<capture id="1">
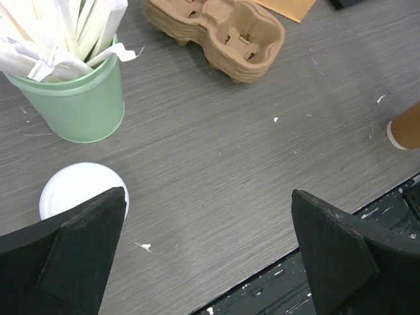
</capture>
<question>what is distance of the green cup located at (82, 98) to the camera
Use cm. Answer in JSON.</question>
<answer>{"answer_cm": 27.5}</answer>
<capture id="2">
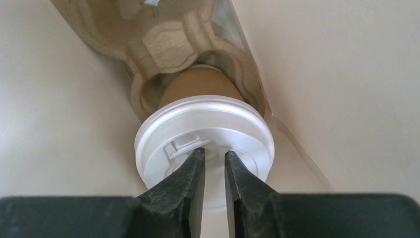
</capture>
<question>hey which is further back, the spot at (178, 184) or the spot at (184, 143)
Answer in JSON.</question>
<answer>{"answer": "spot at (184, 143)"}</answer>
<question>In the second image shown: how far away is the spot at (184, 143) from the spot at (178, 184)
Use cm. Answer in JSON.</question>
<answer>{"answer_cm": 5.7}</answer>
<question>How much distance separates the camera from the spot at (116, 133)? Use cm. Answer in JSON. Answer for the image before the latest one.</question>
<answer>{"answer_cm": 39.9}</answer>
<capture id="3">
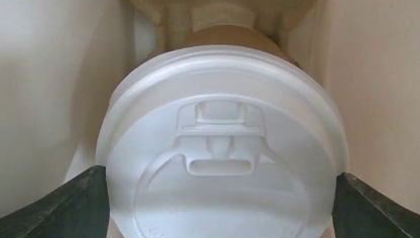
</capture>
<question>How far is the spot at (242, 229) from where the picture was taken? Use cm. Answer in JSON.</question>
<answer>{"answer_cm": 14.1}</answer>
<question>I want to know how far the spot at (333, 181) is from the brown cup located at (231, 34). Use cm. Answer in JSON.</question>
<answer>{"answer_cm": 9.9}</answer>
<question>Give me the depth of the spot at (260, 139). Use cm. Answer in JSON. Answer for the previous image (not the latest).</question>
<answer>{"answer_cm": 14.9}</answer>
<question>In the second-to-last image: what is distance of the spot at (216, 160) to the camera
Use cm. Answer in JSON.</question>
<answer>{"answer_cm": 15.4}</answer>
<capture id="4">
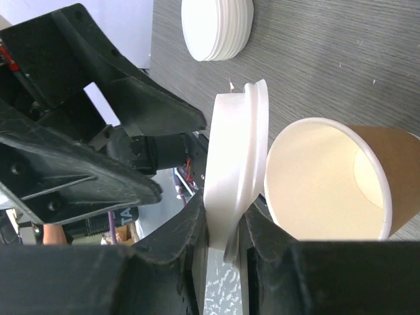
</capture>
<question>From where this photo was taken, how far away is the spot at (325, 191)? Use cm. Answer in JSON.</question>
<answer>{"answer_cm": 19.3}</answer>
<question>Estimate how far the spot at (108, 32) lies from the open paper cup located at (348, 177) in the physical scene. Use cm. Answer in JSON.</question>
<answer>{"answer_cm": 61.1}</answer>
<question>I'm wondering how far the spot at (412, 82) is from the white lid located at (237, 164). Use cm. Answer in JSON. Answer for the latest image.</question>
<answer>{"answer_cm": 16.2}</answer>
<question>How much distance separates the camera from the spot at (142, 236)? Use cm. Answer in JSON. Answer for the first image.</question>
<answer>{"answer_cm": 37.0}</answer>
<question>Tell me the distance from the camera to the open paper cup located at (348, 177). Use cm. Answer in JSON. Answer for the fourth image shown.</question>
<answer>{"answer_cm": 20.6}</answer>
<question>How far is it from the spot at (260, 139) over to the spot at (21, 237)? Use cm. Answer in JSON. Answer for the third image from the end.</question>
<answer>{"answer_cm": 13.0}</answer>
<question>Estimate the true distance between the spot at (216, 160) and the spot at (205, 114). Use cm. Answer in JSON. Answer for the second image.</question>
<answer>{"answer_cm": 3.0}</answer>
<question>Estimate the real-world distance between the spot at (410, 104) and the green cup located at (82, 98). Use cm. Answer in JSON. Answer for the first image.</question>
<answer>{"answer_cm": 58.7}</answer>
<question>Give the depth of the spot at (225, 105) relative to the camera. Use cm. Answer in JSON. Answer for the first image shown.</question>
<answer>{"answer_cm": 45.1}</answer>
